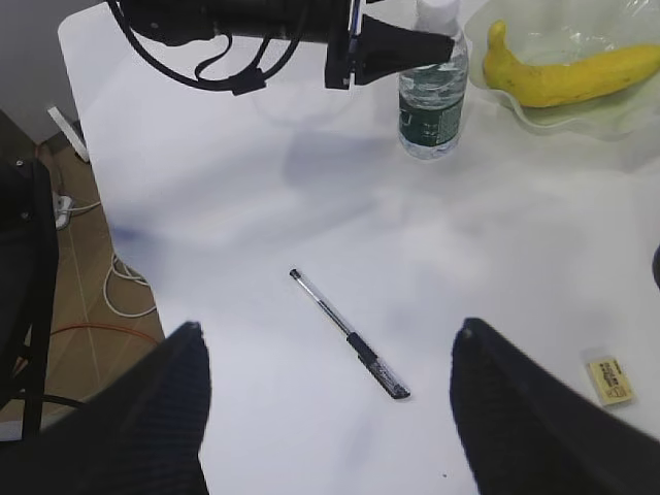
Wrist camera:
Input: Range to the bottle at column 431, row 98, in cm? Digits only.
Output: 44.7
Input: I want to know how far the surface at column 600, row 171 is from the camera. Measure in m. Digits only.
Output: 0.497
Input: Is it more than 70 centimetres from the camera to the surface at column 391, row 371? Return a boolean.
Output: False
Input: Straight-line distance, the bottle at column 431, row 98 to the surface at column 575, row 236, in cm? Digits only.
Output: 18.4
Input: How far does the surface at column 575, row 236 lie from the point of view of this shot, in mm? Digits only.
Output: 468
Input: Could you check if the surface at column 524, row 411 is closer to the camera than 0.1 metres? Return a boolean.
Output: True
